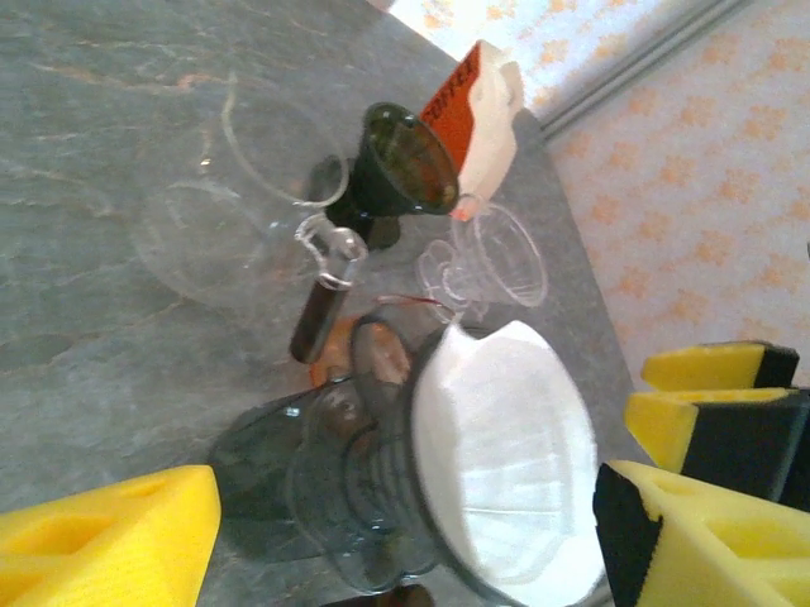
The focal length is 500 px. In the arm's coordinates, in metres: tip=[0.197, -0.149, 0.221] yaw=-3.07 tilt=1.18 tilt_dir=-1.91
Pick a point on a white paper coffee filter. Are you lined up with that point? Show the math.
White paper coffee filter: at (504, 435)
Going straight down, the gripper lands at: (89, 561)
Offset right in the image ≈ 0.113 m
Offset up in the image ≈ 0.047 m
Image right, in the arm's axes = (cos(yaw), sin(yaw)) = (cos(-3.07), sin(-3.07)) = (-0.997, -0.072)
Image up, in the arm's axes = (-sin(yaw), cos(yaw)) = (0.072, -0.997)
Move = offset right × image right + offset up × image up = 0.113 × (-0.997, -0.072) + 0.047 × (0.072, -0.997) = (-0.109, -0.055) m
Goal = tip + move = (0.197, -0.149) + (-0.109, -0.055) = (0.088, -0.204) m
Length of the move = √((-0.109)² + (-0.055)²) = 0.122 m
Lined up (within 0.02 m)? 0.122 ≥ 0.02, so no
